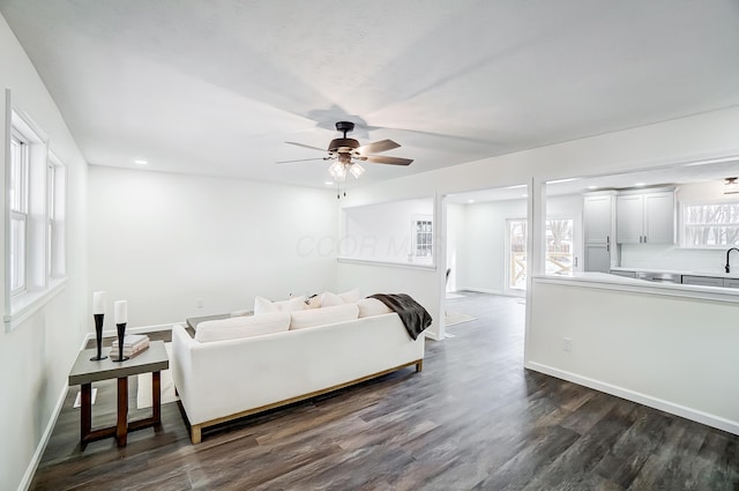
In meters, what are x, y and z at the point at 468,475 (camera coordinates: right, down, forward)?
(0.63, 1.47, 2.19)

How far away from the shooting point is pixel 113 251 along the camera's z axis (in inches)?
203

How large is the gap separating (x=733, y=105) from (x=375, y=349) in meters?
3.64

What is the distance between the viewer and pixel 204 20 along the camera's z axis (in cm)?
172

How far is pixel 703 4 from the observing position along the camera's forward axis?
5.19 feet

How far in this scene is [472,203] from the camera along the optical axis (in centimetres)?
956

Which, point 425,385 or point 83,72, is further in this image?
point 425,385

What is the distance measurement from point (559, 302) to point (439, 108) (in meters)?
2.53

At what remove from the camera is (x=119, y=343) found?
100 inches

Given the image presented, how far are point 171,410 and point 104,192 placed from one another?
3817mm

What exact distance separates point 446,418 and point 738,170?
212 inches

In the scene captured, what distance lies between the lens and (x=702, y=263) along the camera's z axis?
18.9 feet

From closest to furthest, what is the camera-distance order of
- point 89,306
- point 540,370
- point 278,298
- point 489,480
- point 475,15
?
point 475,15 < point 489,480 < point 540,370 < point 89,306 < point 278,298

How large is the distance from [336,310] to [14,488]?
2264mm

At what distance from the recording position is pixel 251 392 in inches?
107

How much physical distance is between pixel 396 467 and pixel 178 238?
16.4ft

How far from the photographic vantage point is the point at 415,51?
1.99 m

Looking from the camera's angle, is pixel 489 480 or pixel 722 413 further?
pixel 722 413

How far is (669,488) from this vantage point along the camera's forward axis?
2.11 metres

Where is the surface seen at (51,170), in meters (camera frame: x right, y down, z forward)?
(-2.90, -0.68, 3.12)

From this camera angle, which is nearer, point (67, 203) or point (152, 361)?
point (152, 361)

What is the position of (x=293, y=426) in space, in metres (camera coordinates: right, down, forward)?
(-0.61, 1.46, 2.75)

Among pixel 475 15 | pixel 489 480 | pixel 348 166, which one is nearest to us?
pixel 475 15
